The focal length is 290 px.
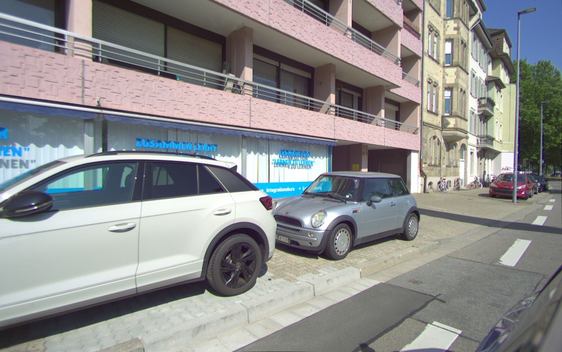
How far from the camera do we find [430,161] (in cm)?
1919

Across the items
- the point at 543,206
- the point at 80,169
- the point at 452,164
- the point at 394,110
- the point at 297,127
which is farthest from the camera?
the point at 452,164

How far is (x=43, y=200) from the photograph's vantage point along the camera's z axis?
2160 mm

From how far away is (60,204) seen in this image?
2.38 meters

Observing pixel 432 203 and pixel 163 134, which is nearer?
pixel 163 134

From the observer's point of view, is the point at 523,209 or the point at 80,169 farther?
the point at 523,209

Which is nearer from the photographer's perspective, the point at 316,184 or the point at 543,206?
the point at 316,184

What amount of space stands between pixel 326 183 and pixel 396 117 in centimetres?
1536

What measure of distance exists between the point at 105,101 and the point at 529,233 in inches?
425

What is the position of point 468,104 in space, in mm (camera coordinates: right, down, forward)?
(14376, -4891, 21837)

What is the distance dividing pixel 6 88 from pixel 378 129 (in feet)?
44.0

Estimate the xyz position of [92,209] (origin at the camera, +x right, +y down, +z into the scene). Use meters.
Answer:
(-1.54, 0.29, 2.42)

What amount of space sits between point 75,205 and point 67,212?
0.09 m

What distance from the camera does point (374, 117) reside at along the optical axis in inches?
596

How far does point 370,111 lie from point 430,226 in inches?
335

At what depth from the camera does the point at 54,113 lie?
5615 millimetres

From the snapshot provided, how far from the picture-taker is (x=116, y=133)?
6.79 metres

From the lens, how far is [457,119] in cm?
2050

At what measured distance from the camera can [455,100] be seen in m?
20.5

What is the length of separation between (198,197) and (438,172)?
68.0 feet

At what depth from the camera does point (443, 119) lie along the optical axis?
20652 millimetres

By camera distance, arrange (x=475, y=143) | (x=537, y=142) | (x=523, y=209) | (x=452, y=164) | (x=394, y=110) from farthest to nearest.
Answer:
1. (x=537, y=142)
2. (x=475, y=143)
3. (x=452, y=164)
4. (x=394, y=110)
5. (x=523, y=209)

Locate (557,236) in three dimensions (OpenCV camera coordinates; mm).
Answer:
(6942, 1523, 7208)
